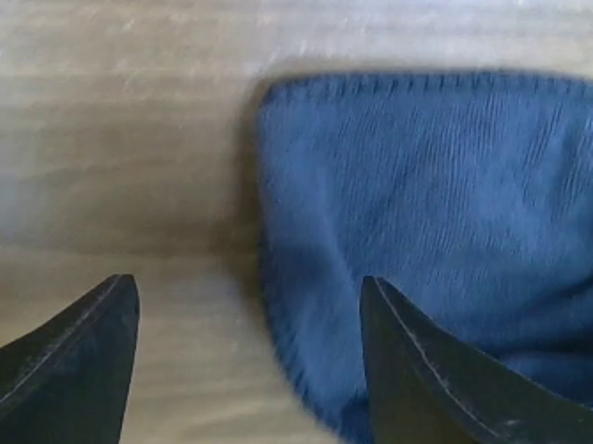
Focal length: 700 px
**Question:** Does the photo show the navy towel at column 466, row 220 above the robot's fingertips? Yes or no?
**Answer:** Yes

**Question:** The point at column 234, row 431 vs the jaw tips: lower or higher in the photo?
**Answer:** Lower

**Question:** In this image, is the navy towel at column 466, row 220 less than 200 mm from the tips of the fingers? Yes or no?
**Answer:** Yes

